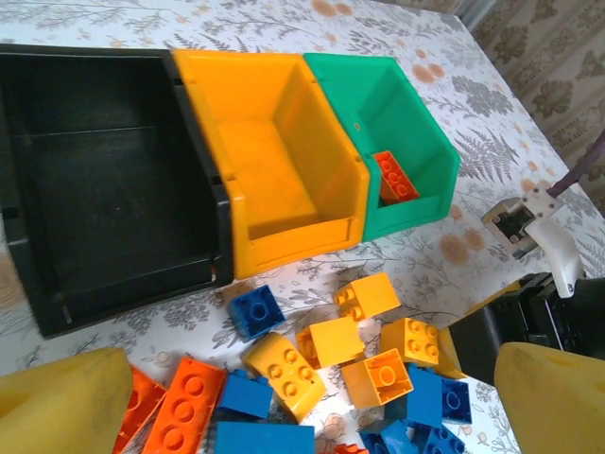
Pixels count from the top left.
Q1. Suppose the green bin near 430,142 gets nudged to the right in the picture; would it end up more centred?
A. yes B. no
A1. B

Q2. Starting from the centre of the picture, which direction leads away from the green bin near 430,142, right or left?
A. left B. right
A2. A

